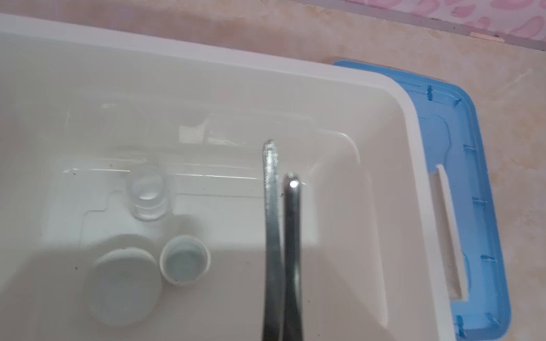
> Length of the straight line joining point [483, 177] and point [97, 275] in centimeters? Just the number.
49.1
> I need to know if point [315, 78] is closer than 20 cm to the camera.
no
> Checking: how far is point [427, 298] from my camera right now in centimeters? Just the number.
23.6
> How far off is point [398, 31] from whoever took this picture in centimeters? Just the number.
55.5
> How far back from the lens is point [394, 234] in centimeters? Just the number.
28.0
> What's the depth to point [97, 275] in centimeters? Just the number.
31.9
